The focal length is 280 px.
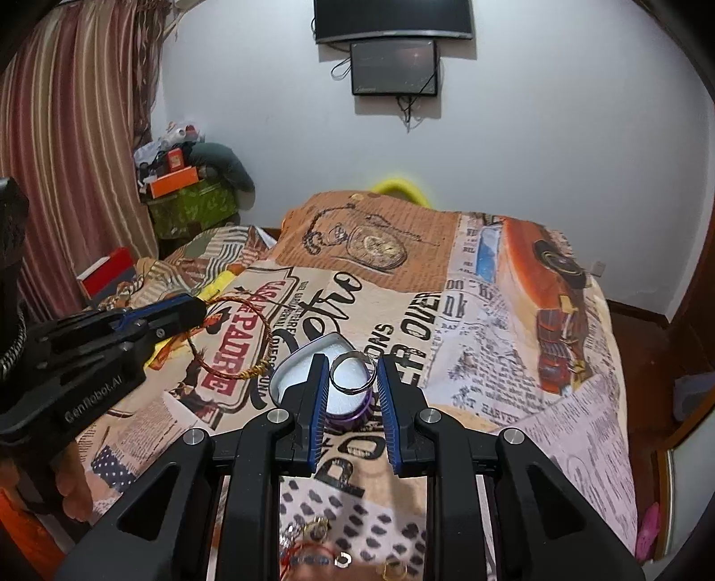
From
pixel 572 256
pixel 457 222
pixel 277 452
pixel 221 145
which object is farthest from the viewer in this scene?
pixel 221 145

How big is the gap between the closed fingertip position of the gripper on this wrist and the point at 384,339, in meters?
0.20

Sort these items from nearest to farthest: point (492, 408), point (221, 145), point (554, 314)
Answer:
1. point (492, 408)
2. point (554, 314)
3. point (221, 145)

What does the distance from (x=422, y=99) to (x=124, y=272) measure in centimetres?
153.1

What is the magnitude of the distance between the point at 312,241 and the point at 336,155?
96.5cm

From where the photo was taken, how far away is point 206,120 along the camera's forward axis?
1.39 metres

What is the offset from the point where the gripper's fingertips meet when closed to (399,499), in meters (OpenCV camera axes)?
(0.037, 0.116, 0.034)

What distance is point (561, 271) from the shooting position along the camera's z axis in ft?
1.55

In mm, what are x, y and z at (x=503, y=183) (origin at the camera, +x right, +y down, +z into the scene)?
(743, -536, 1099)

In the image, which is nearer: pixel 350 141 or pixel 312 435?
pixel 312 435

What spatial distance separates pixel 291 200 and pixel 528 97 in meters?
1.42

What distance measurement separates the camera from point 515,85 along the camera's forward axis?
78.9cm

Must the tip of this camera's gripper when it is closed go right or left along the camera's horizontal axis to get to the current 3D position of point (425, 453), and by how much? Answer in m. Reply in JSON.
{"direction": "right", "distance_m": 0.021}

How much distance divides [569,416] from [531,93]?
1314mm

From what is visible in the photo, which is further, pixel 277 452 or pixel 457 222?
pixel 457 222

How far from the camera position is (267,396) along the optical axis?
0.923 ft

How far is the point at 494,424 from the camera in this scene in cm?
21.8

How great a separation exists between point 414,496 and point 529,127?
1.40 m

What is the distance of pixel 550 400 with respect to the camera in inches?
9.53

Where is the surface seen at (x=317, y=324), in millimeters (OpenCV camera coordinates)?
(-39, 37, 348)

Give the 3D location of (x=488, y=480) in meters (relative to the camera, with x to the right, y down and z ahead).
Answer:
(0.042, 0.056, 0.062)

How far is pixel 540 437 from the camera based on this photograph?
20.6 cm

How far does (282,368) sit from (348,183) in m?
1.31

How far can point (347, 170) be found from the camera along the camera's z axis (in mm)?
1350

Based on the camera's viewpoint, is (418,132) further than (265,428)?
Yes

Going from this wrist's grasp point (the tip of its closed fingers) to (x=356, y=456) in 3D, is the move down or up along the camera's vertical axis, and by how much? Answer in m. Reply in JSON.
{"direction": "down", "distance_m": 0.094}

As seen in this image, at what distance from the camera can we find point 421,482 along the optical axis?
174 mm
